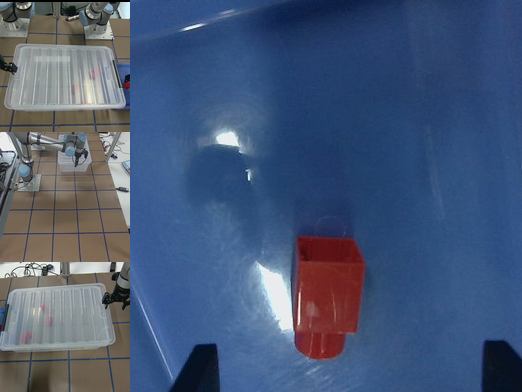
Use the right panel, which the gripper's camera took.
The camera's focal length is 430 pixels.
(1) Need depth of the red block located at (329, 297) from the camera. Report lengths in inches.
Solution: 8.1
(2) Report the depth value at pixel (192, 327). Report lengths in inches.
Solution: 9.2
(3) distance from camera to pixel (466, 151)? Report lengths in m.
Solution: 0.226
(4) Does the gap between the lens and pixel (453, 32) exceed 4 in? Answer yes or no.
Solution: Yes.
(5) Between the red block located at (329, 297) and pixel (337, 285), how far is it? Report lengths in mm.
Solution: 7
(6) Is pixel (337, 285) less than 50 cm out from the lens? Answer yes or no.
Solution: Yes.
